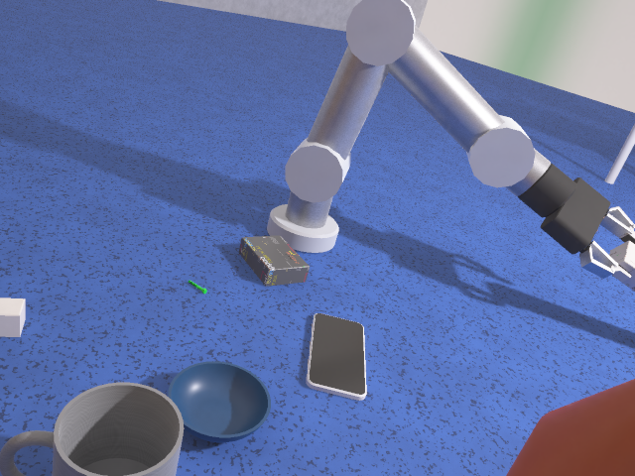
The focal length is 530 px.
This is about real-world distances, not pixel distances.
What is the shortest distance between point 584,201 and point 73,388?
2.440ft

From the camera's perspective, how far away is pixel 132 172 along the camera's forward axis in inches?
38.59

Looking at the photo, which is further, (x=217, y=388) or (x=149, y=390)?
(x=217, y=388)

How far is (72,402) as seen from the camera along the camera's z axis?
0.380m

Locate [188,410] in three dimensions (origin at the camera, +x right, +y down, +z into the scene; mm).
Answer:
(-125, 166, 507)

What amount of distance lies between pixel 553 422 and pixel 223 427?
33.2 centimetres

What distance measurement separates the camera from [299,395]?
57.2 centimetres

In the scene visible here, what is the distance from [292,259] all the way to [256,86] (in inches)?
50.27

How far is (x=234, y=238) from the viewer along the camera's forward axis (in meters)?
0.849

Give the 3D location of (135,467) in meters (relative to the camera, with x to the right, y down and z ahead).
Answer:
(-0.153, 0.192, 0.439)

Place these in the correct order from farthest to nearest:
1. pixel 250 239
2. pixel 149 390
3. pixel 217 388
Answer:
pixel 250 239 > pixel 217 388 > pixel 149 390

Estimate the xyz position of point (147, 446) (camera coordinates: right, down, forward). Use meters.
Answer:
(-0.141, 0.173, 0.434)

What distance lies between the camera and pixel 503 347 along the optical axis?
761 millimetres

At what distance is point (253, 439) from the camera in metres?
0.503

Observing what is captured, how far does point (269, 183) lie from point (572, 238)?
22.38 inches

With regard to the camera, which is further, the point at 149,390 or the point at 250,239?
the point at 250,239

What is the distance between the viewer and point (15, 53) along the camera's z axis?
60.28 inches

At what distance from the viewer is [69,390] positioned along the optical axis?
1.630 feet

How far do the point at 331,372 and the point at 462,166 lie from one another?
1134 mm

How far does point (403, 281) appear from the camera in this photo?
2.831 feet

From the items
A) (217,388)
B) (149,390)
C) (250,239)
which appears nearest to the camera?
(149,390)

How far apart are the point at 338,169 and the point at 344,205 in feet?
0.956
